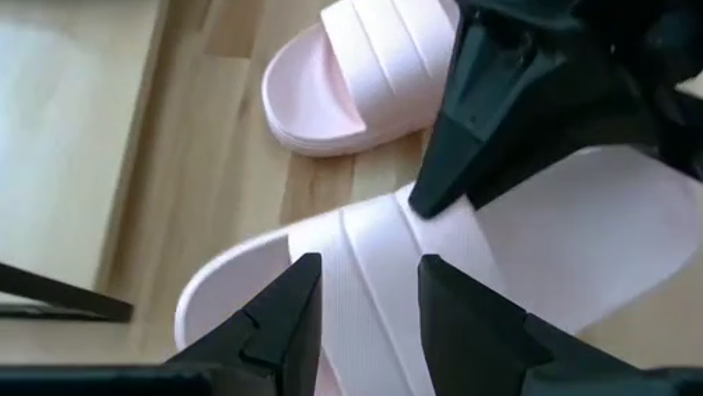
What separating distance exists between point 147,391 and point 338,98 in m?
0.28

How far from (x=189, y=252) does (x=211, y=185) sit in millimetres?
48

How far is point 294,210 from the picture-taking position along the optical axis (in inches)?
11.72

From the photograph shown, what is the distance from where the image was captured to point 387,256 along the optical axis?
0.13 metres

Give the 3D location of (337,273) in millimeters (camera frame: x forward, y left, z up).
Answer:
(128, 4, -21)

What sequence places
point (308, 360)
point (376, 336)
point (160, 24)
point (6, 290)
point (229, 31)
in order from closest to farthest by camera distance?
1. point (308, 360)
2. point (376, 336)
3. point (6, 290)
4. point (160, 24)
5. point (229, 31)

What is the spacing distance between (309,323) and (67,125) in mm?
267

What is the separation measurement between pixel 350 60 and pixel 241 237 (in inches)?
5.19

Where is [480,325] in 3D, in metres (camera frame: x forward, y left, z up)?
(0.071, -0.020, -0.020)

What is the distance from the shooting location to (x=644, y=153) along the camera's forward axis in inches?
6.43

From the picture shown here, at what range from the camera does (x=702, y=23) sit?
0.438 ft

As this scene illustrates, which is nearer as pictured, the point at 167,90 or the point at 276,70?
the point at 276,70

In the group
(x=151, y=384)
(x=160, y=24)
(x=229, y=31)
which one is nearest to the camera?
(x=151, y=384)

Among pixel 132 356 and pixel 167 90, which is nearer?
pixel 132 356

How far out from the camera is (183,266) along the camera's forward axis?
285mm

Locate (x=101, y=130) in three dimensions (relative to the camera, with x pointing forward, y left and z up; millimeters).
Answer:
(273, 155, 41)

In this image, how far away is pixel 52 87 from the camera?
0.28m

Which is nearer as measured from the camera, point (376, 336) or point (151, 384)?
point (151, 384)

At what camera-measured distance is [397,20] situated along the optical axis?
0.28 m

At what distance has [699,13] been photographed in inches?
5.24

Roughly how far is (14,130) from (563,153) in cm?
30.8

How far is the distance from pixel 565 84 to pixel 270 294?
113 mm

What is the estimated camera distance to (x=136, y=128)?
28.0cm
